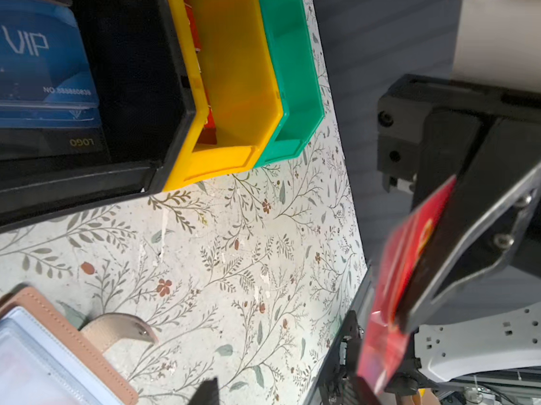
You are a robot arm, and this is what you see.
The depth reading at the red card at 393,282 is 9.0 centimeters.
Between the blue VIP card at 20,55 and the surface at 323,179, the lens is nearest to the blue VIP card at 20,55.
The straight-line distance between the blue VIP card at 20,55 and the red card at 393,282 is 20.9 centimeters.
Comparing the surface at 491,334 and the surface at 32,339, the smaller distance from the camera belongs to the surface at 32,339.
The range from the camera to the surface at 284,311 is 40.7 centimeters.
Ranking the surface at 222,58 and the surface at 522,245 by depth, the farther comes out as the surface at 222,58.
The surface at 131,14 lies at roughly 19.5 centimeters from the camera.
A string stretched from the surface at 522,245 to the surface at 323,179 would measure 46.5 centimeters.
